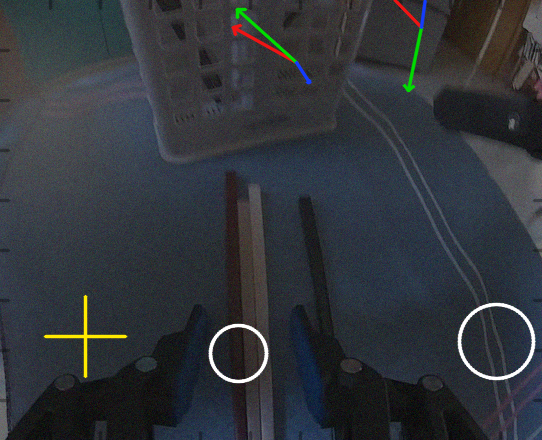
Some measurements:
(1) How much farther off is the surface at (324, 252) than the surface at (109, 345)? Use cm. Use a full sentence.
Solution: The additional distance from the camera to the surface at (324, 252), beyond the surface at (109, 345), is 4.1 centimeters.
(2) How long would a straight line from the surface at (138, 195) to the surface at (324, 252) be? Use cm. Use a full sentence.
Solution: Measured in 3D, the distance from the surface at (138, 195) to the surface at (324, 252) is 11.3 centimeters.
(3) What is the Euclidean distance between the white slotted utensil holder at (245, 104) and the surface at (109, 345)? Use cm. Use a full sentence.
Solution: distance from the white slotted utensil holder at (245, 104) to the surface at (109, 345) is roughly 15.2 centimeters
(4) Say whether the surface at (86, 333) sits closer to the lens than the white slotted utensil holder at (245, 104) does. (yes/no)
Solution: yes
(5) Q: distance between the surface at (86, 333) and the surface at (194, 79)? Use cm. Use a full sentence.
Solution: distance from the surface at (86, 333) to the surface at (194, 79) is roughly 14.0 centimeters
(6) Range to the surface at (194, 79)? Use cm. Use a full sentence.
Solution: The surface at (194, 79) lies at roughly 12.9 centimeters from the camera.
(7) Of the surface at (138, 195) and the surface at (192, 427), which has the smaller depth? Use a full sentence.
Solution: Of the surface at (138, 195) and the surface at (192, 427), the shallower in depth is the surface at (192, 427).
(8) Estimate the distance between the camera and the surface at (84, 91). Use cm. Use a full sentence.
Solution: Measured from the camera, the surface at (84, 91) is 19.5 centimeters away.
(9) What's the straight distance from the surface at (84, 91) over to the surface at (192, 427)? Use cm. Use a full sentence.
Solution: The estimated distance from the surface at (192, 427) to the surface at (84, 91) is 27.4 centimeters.
